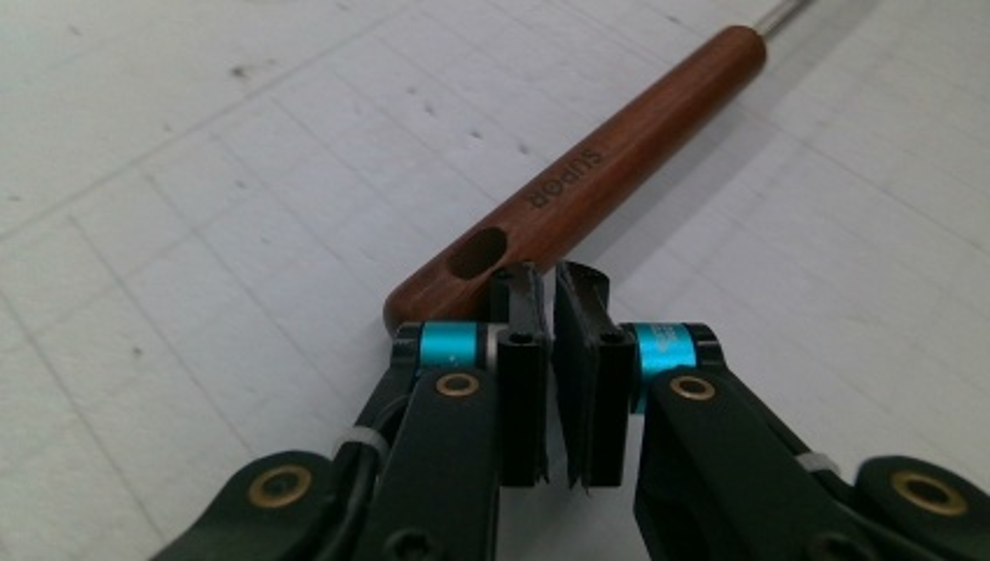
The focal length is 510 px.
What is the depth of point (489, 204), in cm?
13.2
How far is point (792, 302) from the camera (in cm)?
12.1
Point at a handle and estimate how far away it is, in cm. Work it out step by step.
Location: (605, 157)
Edges: (577, 143), (622, 200)
Apparent span = sqrt((622 - 577)^2 + (200 - 143)^2) = 73 px
Actual span: about 1.5 cm
Depth = focal length * actual span / apparent span = 510 * 1.5 / 73 = 10.5 cm
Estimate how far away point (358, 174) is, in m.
0.14
